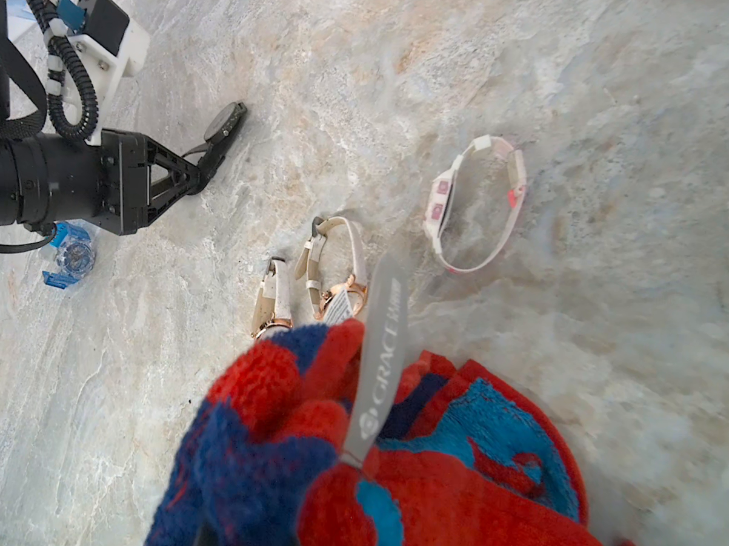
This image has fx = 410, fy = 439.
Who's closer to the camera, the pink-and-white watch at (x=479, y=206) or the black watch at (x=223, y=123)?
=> The pink-and-white watch.
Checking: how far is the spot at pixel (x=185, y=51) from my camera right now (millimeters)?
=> 388 mm.
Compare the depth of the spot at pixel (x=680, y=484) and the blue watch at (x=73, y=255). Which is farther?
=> The blue watch at (x=73, y=255).
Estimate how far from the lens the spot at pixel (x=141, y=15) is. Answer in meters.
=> 0.43 m.
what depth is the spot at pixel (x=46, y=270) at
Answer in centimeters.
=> 42 cm.
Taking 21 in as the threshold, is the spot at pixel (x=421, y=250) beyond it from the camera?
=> No.
